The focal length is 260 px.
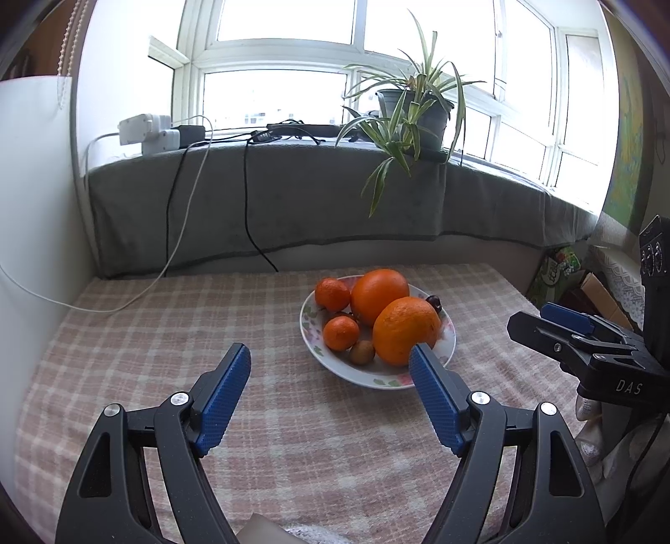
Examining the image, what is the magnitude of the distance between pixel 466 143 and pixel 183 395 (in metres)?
1.585

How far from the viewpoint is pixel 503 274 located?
0.609m

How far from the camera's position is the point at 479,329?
1.055 feet

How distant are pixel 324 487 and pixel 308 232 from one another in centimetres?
36.4

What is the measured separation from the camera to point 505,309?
14.28 inches

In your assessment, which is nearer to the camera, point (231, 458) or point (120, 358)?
point (231, 458)

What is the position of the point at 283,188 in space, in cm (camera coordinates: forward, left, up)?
(37.5, 7.3, 13.9)

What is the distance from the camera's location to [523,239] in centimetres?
54.3

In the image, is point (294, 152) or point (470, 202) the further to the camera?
point (470, 202)

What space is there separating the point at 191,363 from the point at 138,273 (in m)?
0.263

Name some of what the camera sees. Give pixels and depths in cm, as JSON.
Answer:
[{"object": "desk", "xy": [168, 335], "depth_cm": 26.8}, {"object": "small brown fruit", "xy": [362, 352], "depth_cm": 25.1}]

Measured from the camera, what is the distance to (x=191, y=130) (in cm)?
34.6

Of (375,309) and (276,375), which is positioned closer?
(276,375)

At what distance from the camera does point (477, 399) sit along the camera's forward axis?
6.9 centimetres

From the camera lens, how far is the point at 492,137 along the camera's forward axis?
113.8 cm

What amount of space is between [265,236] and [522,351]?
43.4cm

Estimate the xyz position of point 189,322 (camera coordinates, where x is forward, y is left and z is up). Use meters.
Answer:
(0.292, 0.180, -0.057)

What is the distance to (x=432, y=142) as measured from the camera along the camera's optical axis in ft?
1.235
